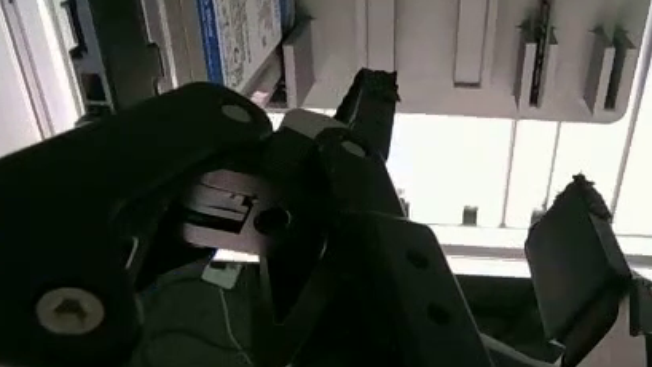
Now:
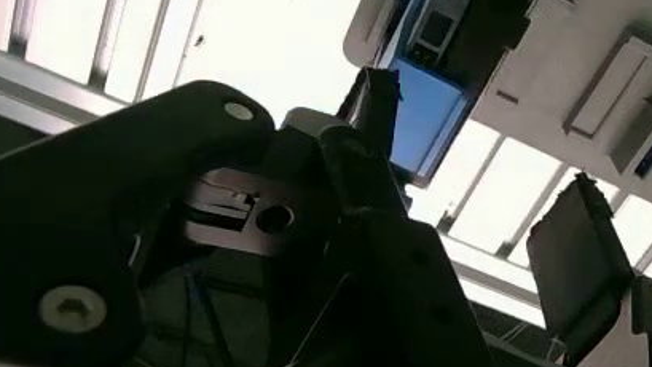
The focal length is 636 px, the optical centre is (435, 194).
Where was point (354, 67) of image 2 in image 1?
hidden
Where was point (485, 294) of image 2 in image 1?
[476, 263]
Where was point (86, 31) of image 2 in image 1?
hidden
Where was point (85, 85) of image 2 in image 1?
hidden
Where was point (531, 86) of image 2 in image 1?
[404, 60]
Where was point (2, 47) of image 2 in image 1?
out of view
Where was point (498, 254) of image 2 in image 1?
[469, 222]
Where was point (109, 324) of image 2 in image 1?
on the gripper
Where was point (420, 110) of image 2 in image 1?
hidden
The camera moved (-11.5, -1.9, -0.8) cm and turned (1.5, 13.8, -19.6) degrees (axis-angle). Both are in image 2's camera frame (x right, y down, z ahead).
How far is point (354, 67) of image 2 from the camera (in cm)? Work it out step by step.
In image 1: hidden, so can't triangulate
Depth ≈ 32.0 cm
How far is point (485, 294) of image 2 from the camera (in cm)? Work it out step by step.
In image 1: (476, 263)
Lens distortion: small
Without the rotation = (476, 263) rotated by (-1.5, -13.8, 19.6) degrees = (295, 265)
Disparity in x = 295 - 485 = -190 px
Pixels from centre = 295 - 435 = -140 px
Depth = (focal length × move right - pixels from centre × move ahead) / disparity = (636 × (-11.5) - (-140) × (-0.8)) / (-190) = (-7314 - 112) / (-190) = -7426 / (-190) = 39.1 cm
